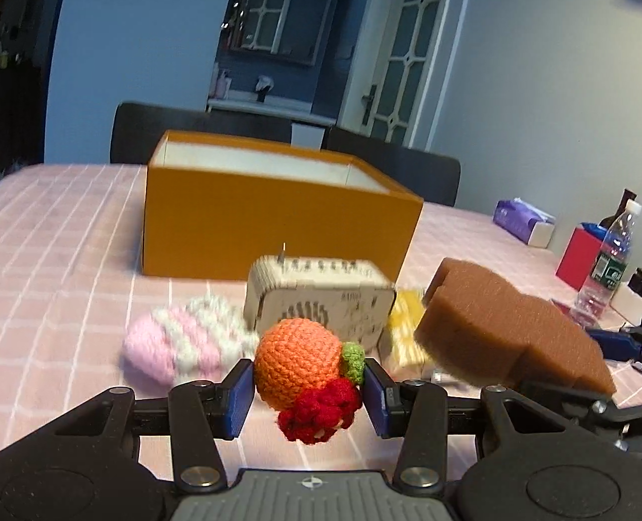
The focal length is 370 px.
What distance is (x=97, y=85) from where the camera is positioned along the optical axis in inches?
59.85

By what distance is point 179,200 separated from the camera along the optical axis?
311 millimetres

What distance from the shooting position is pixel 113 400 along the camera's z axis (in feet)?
0.275

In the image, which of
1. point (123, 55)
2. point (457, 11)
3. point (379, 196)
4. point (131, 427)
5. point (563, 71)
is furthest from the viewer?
point (123, 55)

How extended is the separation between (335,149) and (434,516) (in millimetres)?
917

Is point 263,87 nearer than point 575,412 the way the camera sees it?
No

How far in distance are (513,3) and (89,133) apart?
200.0 cm

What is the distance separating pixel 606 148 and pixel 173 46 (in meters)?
1.872

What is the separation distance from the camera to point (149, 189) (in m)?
0.298

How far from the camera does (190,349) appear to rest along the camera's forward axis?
0.215 m

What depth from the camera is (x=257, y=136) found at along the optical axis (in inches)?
31.50

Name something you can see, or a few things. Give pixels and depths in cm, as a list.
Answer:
- orange box (269, 225): 34.9 cm
- radio (319, 296): 26.4 cm
- pink-and-white pouch (181, 345): 22.1 cm
- table (8, 296): 25.0 cm

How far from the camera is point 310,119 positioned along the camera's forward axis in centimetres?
208.5

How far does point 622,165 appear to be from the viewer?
653 mm

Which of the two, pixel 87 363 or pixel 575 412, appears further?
pixel 87 363

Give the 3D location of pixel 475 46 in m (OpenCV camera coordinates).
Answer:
(0.558, -0.779, 1.107)

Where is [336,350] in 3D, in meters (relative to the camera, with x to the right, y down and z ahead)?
(0.006, 0.034, 0.137)

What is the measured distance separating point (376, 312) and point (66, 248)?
33.5 centimetres
